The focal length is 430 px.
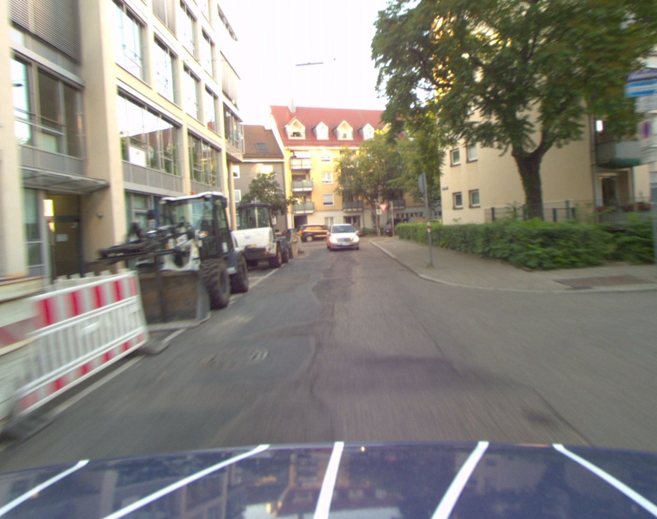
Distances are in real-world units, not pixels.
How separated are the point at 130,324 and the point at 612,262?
11973 mm

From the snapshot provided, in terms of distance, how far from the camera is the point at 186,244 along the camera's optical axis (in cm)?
895

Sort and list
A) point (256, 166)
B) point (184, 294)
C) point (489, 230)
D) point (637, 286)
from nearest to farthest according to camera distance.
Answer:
point (184, 294) < point (637, 286) < point (489, 230) < point (256, 166)

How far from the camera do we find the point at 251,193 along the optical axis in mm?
46218

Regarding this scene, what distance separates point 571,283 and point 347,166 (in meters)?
49.4

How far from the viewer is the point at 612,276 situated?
9923mm

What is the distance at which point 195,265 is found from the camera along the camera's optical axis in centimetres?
899

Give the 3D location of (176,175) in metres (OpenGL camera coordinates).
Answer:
(-6.76, 3.78, -19.01)

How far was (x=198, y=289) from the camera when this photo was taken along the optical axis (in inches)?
290

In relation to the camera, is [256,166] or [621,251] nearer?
[621,251]

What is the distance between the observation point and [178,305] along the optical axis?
774cm

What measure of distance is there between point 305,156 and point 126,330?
4965 centimetres

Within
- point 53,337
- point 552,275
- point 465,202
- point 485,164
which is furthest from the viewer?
point 465,202

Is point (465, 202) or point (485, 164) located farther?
point (465, 202)

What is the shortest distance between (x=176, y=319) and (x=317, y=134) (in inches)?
2002

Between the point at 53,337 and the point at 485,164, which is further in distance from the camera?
the point at 485,164

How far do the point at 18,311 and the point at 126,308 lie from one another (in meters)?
2.36

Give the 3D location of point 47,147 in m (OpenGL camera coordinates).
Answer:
(-8.62, 3.46, -13.15)

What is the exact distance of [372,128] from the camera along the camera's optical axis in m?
57.8

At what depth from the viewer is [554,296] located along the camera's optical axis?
878cm

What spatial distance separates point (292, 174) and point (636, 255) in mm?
46017

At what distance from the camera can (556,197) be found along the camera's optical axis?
1983 centimetres

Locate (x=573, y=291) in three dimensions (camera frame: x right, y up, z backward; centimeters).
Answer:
(511, -64, -874)
